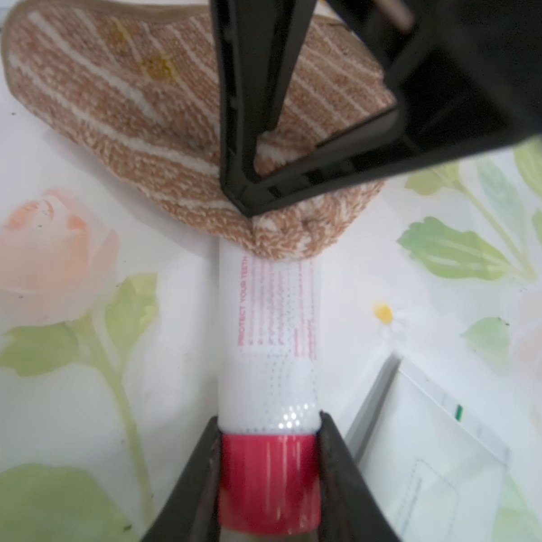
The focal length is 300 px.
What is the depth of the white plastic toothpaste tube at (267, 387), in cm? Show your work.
Real size ≈ 2.8 cm
Opposite edges: (219, 387), (316, 387)
Apparent size = 316 - 219 = 97 px
Depth = focal length × real size / apparent size = 300 × 2.8 / 97 = 8.7 cm
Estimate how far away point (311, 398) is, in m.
0.09
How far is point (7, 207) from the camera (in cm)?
10.9
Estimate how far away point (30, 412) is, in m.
0.09
